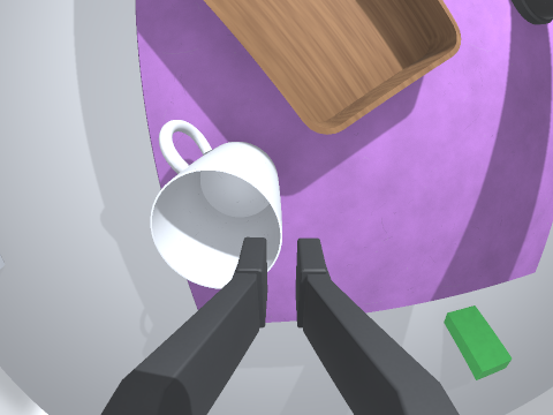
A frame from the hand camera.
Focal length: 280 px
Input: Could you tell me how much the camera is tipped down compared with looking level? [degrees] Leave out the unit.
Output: 67
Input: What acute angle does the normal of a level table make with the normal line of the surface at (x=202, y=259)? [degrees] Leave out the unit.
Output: 89
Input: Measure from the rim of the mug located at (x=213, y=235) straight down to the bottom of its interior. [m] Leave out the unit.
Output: 0.11
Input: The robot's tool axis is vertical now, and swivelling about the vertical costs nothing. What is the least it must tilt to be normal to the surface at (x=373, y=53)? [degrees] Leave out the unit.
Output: 0
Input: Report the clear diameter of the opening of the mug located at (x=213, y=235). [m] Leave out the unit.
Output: 0.09
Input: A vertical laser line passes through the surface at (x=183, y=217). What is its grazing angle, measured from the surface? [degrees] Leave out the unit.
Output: 2
